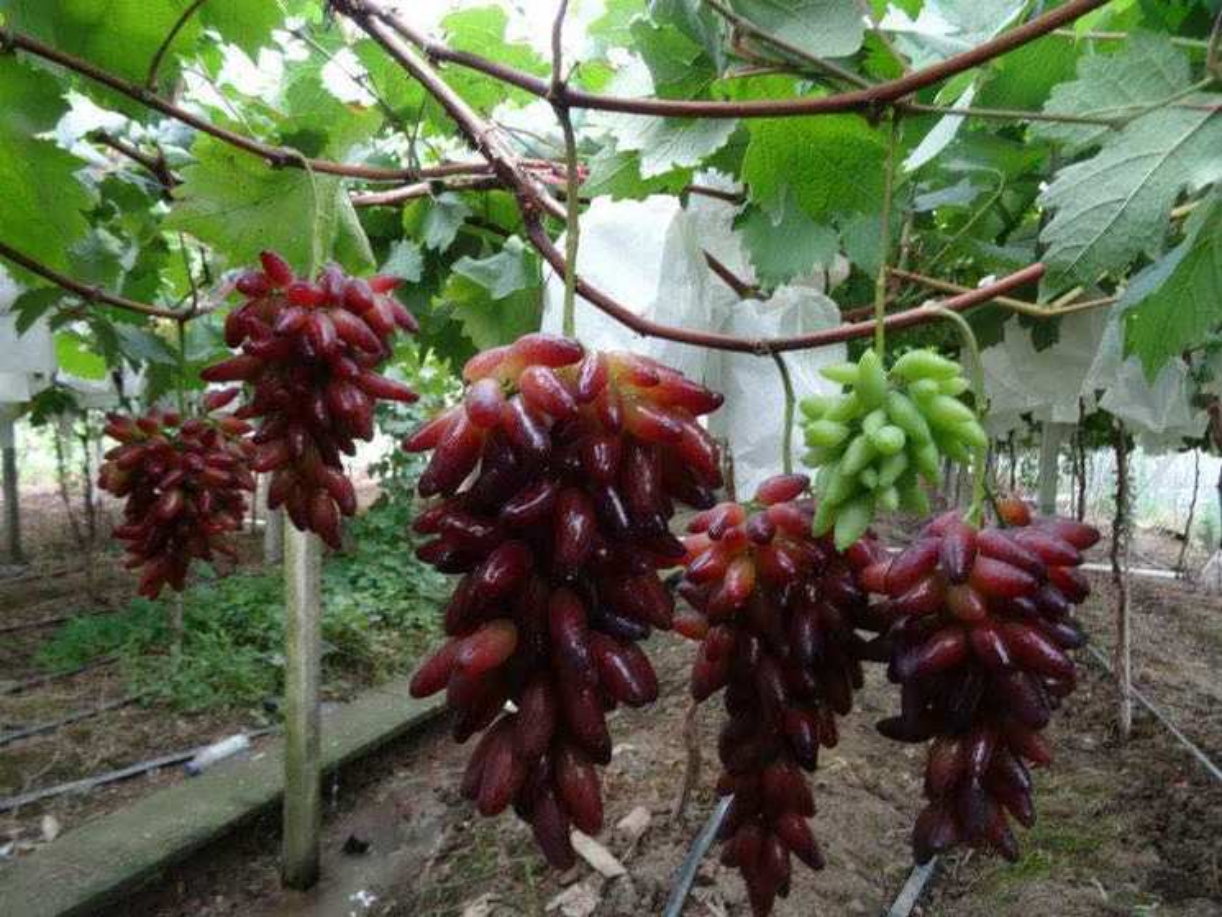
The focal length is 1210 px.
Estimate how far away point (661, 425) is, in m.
0.713
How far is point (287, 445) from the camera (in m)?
0.866
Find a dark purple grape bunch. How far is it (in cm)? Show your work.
Position in the image: (556, 561)
Endpoints: (547, 857), (581, 350)
Size in the image = √((581 - 547)² + (857 - 350)²) = 508 px
Actual size ≈ 30.0 cm
Distance from the camera = focal length · actual size / size in the image = 1210 · 30.0 / 508 = 71.5 cm
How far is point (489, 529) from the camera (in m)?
0.714
